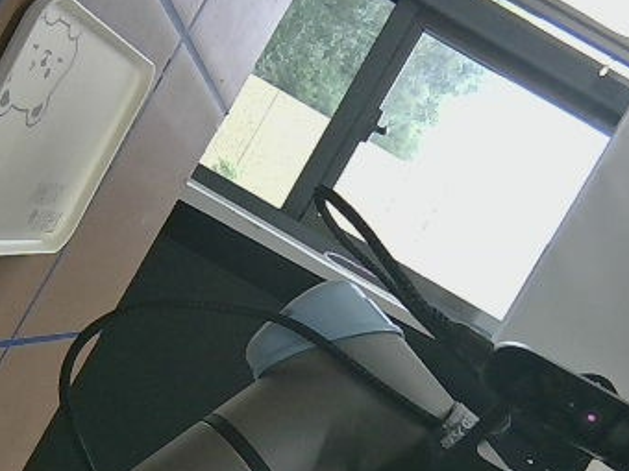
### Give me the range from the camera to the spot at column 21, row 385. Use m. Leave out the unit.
1.083

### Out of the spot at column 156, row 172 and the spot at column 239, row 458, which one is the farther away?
spot at column 156, row 172

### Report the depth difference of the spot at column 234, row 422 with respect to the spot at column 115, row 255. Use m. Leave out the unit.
-0.709

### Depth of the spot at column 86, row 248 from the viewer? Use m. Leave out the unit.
1.043

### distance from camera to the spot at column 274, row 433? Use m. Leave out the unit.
0.476

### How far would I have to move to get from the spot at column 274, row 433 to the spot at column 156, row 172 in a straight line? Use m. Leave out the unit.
0.747

